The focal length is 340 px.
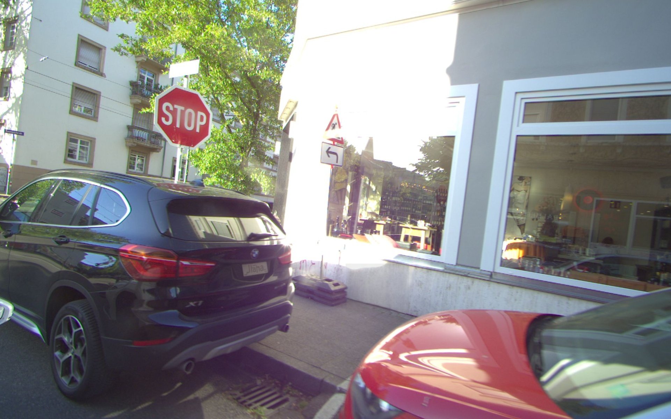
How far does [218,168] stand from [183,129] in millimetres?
7921

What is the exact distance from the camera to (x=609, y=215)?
813cm

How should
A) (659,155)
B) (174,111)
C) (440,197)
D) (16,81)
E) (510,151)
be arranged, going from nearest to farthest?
(510,151), (174,111), (659,155), (440,197), (16,81)

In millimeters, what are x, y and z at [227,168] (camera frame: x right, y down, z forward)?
(-4055, -1792, 12762)

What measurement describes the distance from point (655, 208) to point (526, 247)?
2844mm

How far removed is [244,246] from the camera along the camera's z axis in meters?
2.72

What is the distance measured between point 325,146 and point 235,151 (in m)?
10.8

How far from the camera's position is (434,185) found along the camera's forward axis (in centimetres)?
1495

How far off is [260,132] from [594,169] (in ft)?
37.0

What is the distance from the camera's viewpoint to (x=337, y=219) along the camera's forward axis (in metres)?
6.55

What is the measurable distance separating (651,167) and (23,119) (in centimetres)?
2966

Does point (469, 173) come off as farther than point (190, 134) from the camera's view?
No

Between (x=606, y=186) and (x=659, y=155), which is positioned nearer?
(x=659, y=155)

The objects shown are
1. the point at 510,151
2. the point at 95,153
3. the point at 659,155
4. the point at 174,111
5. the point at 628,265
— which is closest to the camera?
the point at 510,151

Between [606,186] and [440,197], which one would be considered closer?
[606,186]

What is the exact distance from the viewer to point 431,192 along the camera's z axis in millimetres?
14581

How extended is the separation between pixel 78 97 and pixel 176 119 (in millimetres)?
24726

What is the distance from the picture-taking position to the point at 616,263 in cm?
739

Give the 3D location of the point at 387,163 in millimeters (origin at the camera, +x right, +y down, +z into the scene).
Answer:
(1691, -1812, 11697)

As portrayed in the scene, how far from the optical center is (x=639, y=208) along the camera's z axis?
311 inches

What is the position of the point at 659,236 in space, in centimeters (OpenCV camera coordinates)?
(688, 37, 736)

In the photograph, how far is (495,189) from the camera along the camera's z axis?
4.73 m

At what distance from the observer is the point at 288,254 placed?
10.4ft
